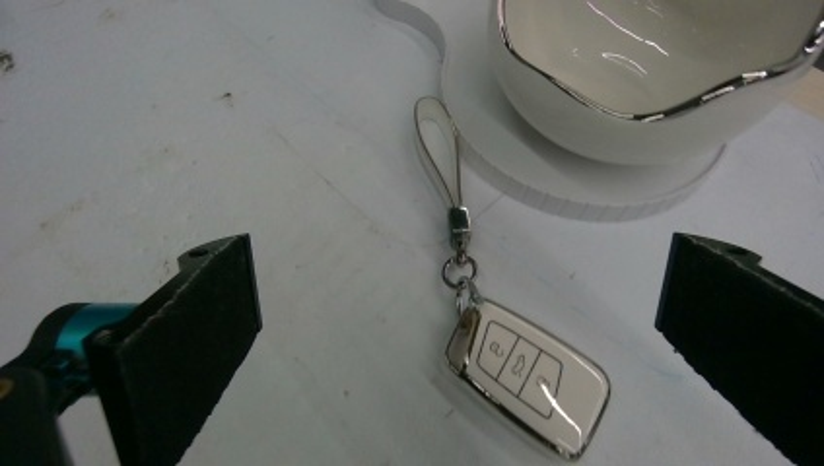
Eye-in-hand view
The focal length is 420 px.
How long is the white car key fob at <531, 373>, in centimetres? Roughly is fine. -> 6 cm
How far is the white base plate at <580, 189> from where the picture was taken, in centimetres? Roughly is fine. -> 21 cm
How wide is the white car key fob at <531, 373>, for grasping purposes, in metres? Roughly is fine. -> 0.04 m
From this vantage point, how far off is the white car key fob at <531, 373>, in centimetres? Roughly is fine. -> 17 cm
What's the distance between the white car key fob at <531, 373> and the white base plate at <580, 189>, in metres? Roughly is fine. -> 0.10 m
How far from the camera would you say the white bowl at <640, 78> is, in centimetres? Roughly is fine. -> 23 cm
